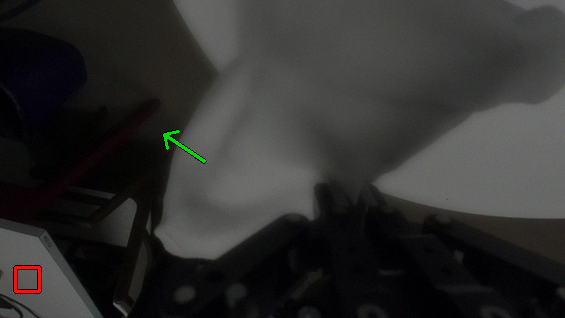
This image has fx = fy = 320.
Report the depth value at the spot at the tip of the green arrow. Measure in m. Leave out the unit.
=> 1.65
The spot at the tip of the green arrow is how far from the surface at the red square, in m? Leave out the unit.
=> 0.81
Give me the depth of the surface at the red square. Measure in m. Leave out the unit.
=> 1.13
